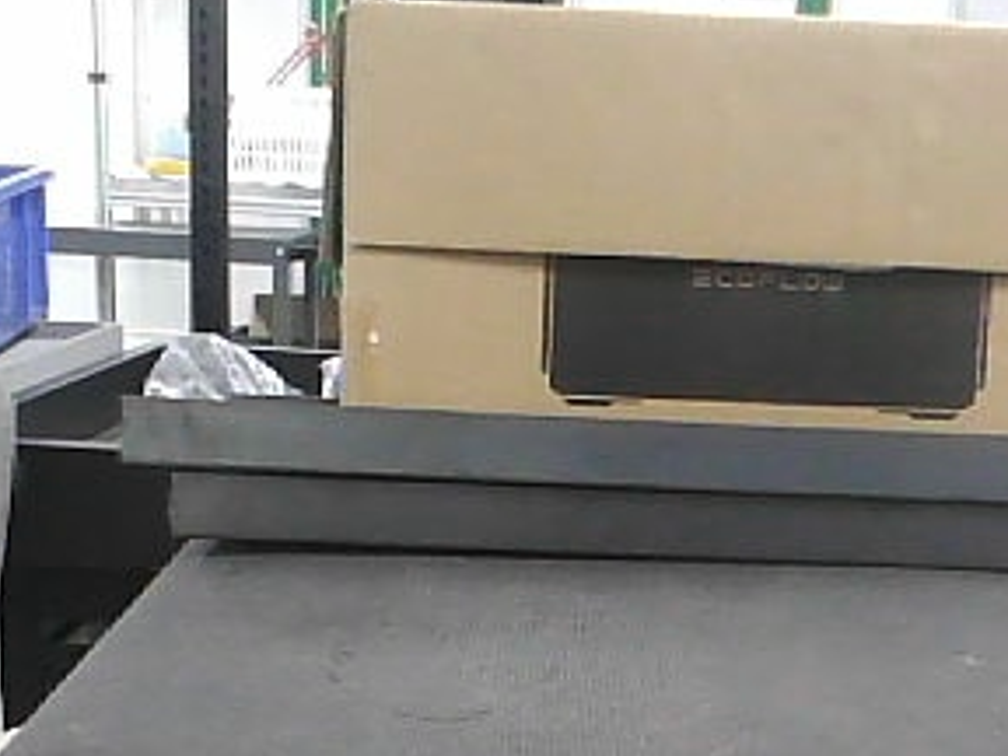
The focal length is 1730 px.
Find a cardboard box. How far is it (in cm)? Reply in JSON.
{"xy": [614, 215], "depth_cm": 93.8}
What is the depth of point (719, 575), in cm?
94.8
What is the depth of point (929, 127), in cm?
93.1
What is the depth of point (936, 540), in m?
0.963
